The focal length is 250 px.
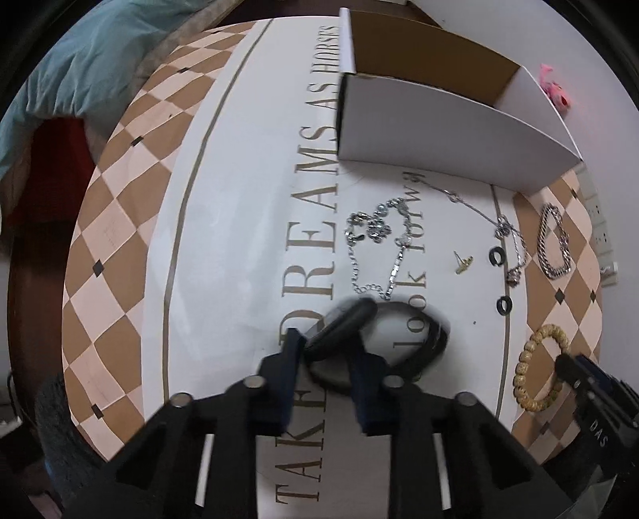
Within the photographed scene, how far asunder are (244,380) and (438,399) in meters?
0.07

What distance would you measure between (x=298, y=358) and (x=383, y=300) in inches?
2.30

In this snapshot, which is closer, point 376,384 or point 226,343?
point 376,384

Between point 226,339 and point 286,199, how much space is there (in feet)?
0.29

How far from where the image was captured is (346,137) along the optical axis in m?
0.13

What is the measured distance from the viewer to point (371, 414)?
0.07m

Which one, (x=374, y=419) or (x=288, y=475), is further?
(x=288, y=475)

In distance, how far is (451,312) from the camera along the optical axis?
132 mm

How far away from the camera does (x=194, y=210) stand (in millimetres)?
142

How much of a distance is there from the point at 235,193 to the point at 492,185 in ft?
0.63

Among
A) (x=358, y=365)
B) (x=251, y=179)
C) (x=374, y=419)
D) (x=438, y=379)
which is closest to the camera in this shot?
(x=374, y=419)

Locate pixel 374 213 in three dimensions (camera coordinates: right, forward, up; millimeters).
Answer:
(32, 143, 35)

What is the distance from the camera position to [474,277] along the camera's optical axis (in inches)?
5.36

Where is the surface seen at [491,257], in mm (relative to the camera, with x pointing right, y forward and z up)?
(117, 139, 10)

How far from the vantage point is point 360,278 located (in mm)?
135

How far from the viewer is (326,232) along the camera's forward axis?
0.14 m

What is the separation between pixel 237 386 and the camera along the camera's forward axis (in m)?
0.08

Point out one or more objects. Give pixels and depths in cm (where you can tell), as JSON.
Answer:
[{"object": "silver chain bracelet", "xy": [376, 248]}, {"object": "black smartwatch", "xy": [415, 339], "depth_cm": 12.9}, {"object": "open white cardboard box", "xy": [439, 132], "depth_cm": 11.1}, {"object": "teal blanket", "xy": [80, 72]}]
